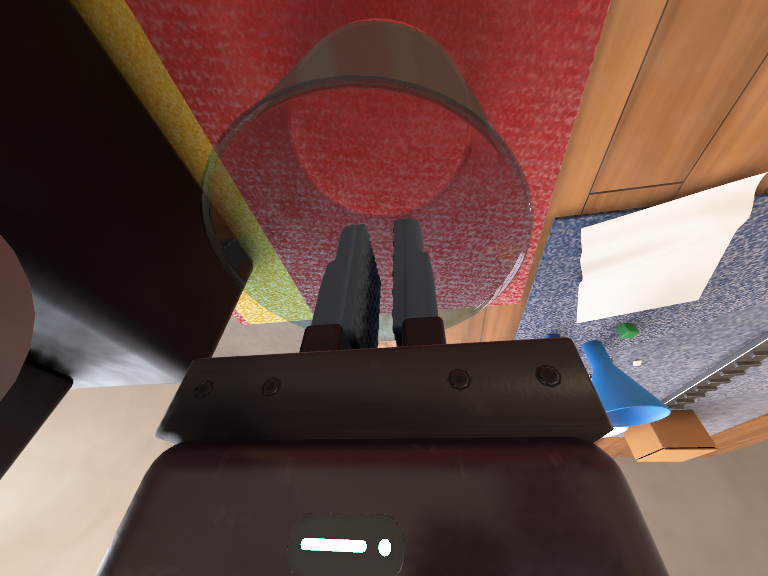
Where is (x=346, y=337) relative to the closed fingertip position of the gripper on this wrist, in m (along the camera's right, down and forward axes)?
(-0.013, 0.030, -0.044)

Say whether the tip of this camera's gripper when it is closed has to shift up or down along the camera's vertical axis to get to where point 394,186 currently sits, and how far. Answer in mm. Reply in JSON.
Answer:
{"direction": "up", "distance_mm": 93}

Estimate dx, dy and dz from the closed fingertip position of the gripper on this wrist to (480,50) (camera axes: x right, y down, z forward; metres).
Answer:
(0.073, -0.167, 0.087)

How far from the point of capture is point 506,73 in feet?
0.748

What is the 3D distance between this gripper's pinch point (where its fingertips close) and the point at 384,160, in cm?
19.0

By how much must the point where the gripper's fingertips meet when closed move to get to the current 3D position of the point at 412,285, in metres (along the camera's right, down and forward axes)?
(0.008, 0.014, -0.042)

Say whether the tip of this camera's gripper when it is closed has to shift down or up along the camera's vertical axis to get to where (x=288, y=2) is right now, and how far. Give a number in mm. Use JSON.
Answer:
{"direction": "up", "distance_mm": 187}

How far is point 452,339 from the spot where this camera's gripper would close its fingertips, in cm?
44.6

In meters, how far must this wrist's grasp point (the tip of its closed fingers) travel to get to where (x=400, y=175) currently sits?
0.194

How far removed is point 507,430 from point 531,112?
11.23 inches

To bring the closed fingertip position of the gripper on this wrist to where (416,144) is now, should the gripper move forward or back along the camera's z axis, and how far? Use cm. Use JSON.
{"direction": "forward", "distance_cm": 14.1}

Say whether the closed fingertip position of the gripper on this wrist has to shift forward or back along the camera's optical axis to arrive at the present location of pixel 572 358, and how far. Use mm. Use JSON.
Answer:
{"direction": "back", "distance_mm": 71}

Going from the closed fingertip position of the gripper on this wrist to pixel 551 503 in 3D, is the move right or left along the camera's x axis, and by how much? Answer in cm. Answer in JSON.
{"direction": "right", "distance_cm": 2.5}

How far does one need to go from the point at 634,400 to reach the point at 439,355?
1.699ft

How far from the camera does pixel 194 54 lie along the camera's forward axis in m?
0.225

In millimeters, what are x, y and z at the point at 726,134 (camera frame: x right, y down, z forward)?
(314, -141, 261)

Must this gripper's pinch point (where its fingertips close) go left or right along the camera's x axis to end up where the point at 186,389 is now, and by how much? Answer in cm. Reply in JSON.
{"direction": "left", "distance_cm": 5.0}

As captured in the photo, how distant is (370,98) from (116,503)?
2.887m

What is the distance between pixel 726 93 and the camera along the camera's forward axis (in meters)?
0.238

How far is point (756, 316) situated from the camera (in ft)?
1.480
